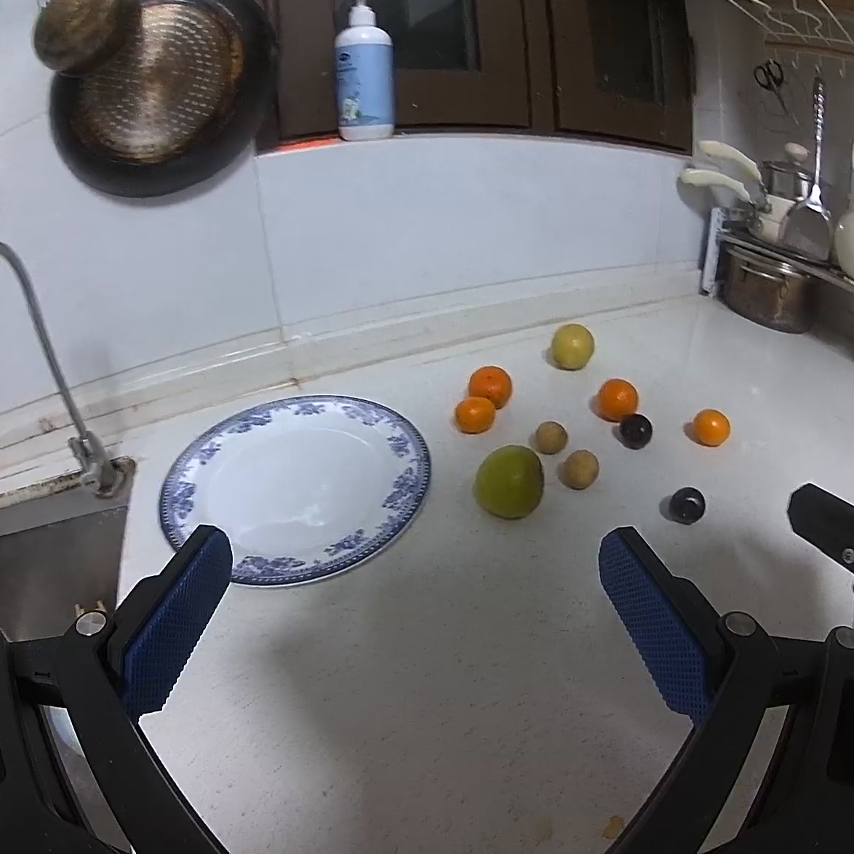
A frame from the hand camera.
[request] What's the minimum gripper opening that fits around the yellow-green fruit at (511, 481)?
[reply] 4.6 cm
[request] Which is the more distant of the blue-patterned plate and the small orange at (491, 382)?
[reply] the small orange
